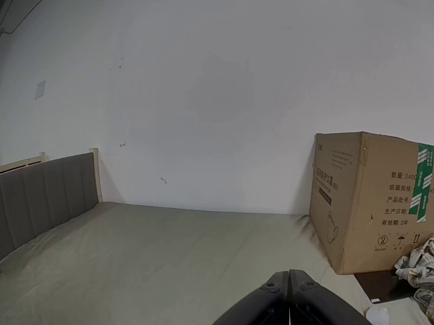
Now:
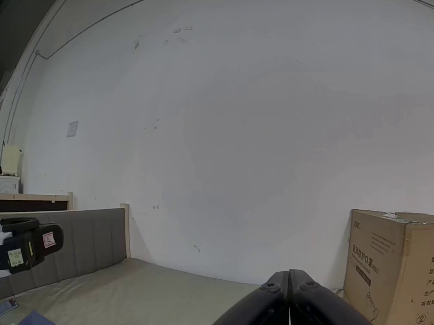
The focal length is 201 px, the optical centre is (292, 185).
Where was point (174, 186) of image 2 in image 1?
[140, 121]
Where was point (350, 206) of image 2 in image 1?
[314, 131]
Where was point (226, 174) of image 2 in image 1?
[189, 102]
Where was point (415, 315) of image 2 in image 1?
[375, 235]
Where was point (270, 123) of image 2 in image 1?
[234, 49]
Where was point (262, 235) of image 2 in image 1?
[226, 160]
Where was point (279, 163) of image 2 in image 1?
[242, 87]
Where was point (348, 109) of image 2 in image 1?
[316, 36]
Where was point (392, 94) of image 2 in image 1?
[364, 26]
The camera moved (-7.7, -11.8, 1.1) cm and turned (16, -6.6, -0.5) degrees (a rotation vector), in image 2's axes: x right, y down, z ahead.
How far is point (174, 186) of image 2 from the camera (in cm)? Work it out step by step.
Same point in image 1: (140, 121)
Lens distortion: too large to triangulate
Depth ≈ 116.4 cm
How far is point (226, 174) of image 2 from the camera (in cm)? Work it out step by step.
Same point in image 1: (189, 102)
Lens distortion: too large to triangulate
Depth ≈ 116.4 cm
